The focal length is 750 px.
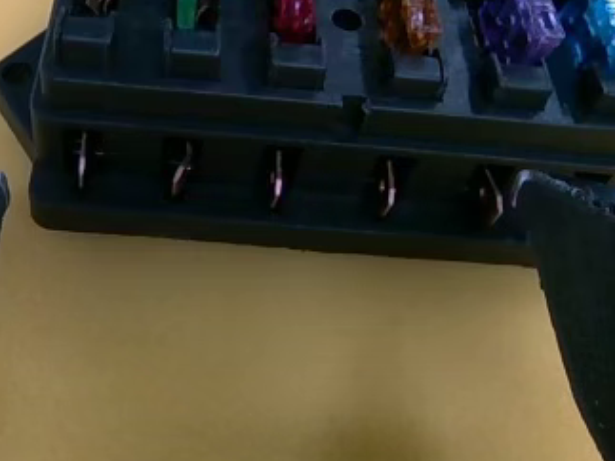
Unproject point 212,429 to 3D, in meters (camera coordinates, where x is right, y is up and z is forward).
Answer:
(-0.014, -0.028, 0.107)

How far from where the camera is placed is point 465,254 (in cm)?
12.9

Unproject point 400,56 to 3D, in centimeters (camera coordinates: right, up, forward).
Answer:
(1.4, 2.6, 11.4)

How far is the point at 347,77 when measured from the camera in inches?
4.47

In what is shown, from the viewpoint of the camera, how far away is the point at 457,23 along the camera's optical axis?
0.408ft

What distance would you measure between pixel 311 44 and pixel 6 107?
52 millimetres

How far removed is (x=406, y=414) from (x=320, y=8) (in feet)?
0.207

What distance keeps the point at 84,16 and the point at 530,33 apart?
0.217 feet

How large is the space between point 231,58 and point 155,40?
0.012 metres

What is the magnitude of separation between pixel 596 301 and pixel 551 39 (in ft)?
0.145

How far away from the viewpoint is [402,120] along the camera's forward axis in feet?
0.373

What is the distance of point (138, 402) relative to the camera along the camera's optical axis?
107 mm

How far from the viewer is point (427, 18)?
0.378 ft

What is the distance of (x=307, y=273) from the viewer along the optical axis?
0.125 m

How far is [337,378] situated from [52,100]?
59mm

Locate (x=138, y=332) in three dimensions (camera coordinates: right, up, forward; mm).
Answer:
(-26, -15, 113)

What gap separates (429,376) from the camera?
0.117 metres

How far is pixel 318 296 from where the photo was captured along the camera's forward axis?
12.3cm
